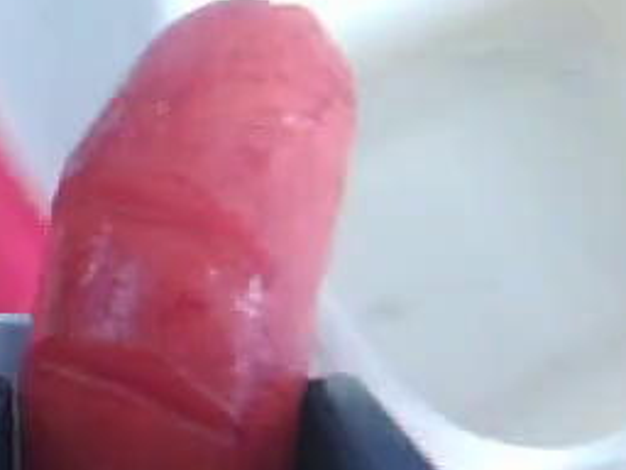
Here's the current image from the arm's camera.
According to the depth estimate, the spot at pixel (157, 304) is 10.1 centimetres from the camera.
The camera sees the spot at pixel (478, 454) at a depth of 27.6 centimetres.
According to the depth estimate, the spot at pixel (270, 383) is 10.3 centimetres from the camera.
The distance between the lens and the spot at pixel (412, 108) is 47.3 centimetres.
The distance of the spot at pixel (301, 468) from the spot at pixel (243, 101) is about 3.2 centimetres.
